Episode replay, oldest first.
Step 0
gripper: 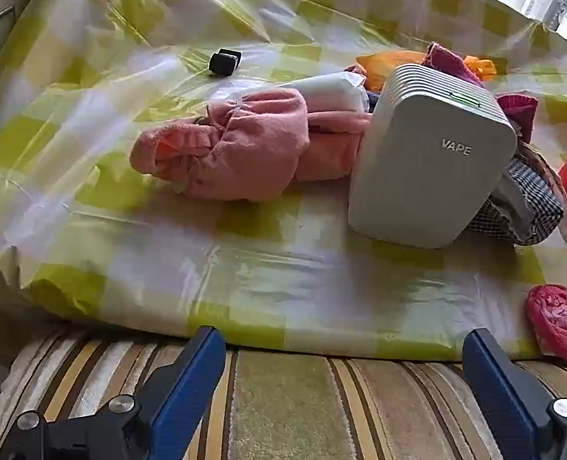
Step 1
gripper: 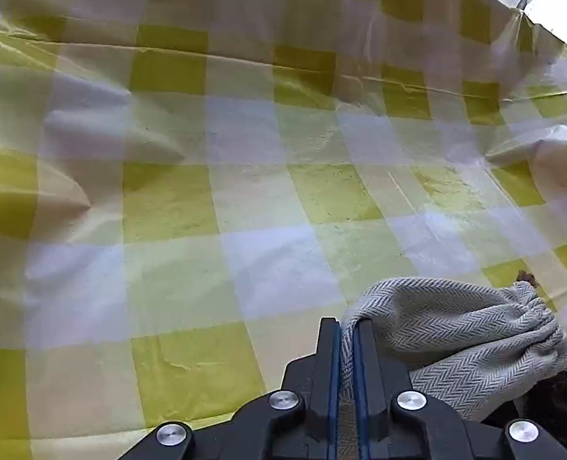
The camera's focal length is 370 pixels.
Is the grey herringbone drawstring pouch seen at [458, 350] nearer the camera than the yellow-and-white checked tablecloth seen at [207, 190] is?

yes

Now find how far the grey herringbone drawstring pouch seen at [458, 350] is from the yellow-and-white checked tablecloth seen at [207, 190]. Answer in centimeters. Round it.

17 cm

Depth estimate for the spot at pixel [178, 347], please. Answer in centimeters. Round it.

16 cm

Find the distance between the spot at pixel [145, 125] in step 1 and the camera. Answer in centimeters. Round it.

22 cm

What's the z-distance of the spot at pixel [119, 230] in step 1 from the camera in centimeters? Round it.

19 cm

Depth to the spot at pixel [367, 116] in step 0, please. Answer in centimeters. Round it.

27 cm

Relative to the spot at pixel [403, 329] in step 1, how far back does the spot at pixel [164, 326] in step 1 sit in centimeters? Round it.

4 cm

